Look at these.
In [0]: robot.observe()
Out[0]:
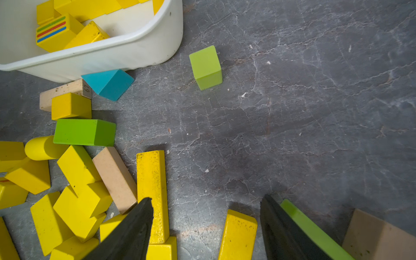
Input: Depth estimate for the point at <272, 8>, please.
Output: 189 mm
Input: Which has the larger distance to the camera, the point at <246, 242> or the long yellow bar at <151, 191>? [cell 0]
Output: The long yellow bar at <151, 191>
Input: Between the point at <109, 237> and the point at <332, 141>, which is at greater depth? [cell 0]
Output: The point at <332, 141>
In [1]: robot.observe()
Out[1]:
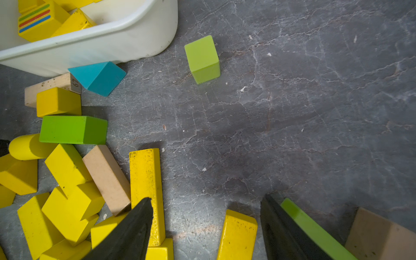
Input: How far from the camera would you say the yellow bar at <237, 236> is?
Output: 135 mm
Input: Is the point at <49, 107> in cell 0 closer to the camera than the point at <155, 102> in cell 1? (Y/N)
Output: N
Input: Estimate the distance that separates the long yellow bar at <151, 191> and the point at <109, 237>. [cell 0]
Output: 102 mm
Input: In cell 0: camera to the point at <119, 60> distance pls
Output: 175 mm
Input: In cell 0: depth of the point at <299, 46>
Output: 175 mm
